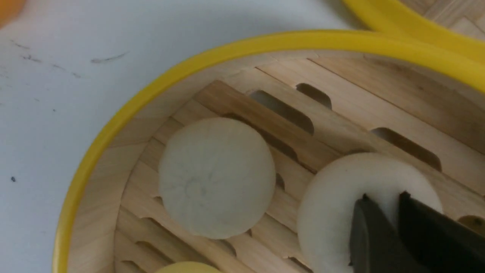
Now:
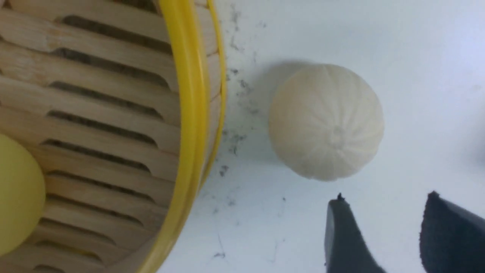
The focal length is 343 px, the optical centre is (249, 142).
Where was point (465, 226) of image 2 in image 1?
on the gripper
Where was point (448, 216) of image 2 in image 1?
on the gripper
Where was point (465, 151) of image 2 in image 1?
out of view
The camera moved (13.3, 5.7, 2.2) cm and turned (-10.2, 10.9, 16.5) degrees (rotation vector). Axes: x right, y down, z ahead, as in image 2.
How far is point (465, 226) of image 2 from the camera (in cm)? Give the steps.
Same point in image 1: it moves with the camera, so can't triangulate
Depth: about 9.0 cm
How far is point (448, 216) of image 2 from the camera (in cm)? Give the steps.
Same point in image 1: it moves with the camera, so can't triangulate
Depth: about 9.5 cm
